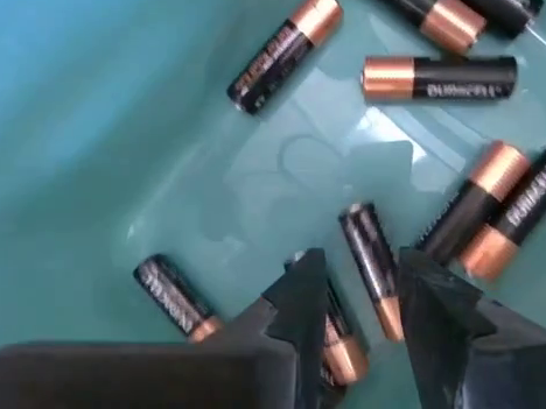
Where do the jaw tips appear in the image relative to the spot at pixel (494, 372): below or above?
Above
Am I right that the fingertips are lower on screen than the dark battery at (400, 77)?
Yes
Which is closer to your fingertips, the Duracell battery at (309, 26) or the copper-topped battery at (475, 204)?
The copper-topped battery
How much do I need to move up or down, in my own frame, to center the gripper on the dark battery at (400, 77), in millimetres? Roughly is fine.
Up by 51 mm
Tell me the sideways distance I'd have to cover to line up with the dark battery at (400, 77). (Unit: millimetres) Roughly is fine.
Right by 16 mm
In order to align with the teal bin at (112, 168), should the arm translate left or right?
Left
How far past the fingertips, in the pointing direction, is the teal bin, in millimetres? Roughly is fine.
30 mm
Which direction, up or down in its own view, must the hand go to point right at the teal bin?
Up
